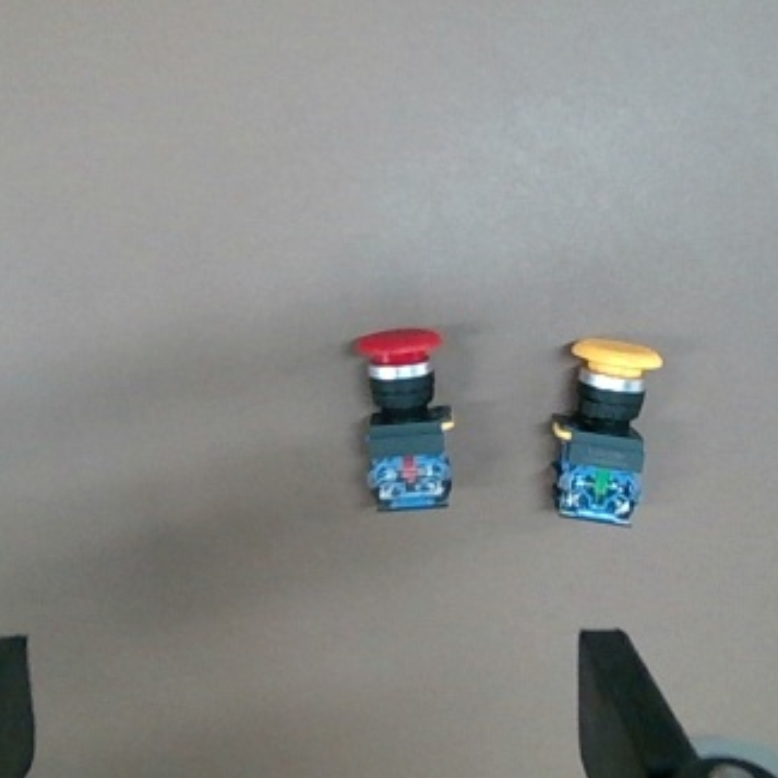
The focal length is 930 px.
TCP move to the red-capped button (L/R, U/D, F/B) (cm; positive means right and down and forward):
(3.0, -1.6, 24.8)
